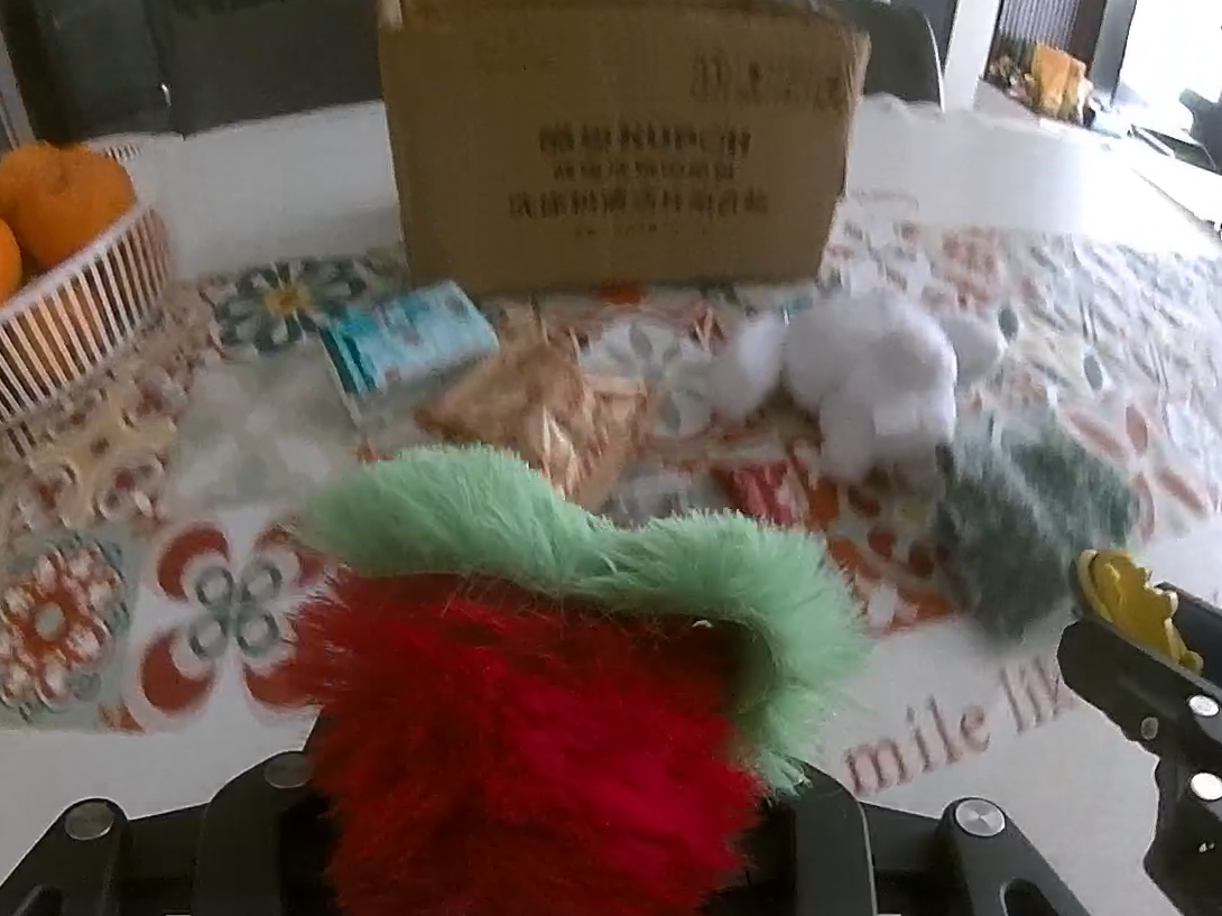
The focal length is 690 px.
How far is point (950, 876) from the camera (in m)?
0.058
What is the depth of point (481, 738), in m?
0.063
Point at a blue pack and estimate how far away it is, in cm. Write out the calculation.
Pixel: (406, 347)
Endpoints: (335, 378), (480, 311)
Size in pixels = √((480 - 335)² + (378 - 311)²) = 160 px
True size ≈ 7.3 cm
Distance = focal length · true size / size in pixels = 690 · 7.3 / 160 = 31.5 cm
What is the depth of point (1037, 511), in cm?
22.3
